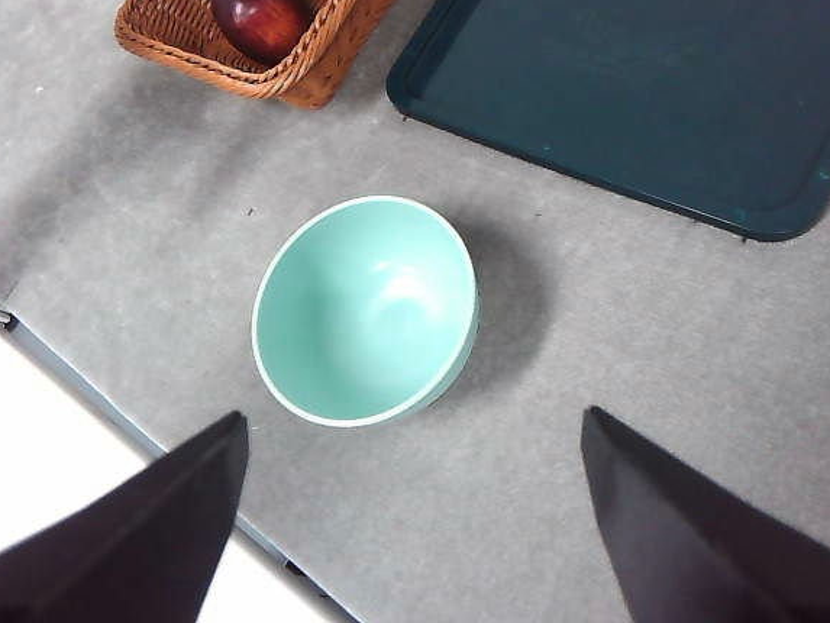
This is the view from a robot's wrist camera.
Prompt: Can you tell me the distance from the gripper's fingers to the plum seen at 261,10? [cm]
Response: Around 38.4 centimetres, I'd say.

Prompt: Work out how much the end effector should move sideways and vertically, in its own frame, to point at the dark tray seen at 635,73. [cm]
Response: The gripper should go 12.6 centimetres right and 4.3 centimetres up.

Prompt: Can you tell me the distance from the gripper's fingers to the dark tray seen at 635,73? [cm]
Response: Around 31.5 centimetres, I'd say.

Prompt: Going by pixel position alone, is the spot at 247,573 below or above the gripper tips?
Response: The spot at 247,573 appears below the gripper tips in the picture.

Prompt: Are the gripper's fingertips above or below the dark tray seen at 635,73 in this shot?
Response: The gripper's fingertips appear below the dark tray seen at 635,73 in the shot.

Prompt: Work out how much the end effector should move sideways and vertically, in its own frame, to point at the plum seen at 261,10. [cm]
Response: To line the gripper up with the plum seen at 261,10 in its own frame, it should move 10.1 centimetres left and 7.7 centimetres up.

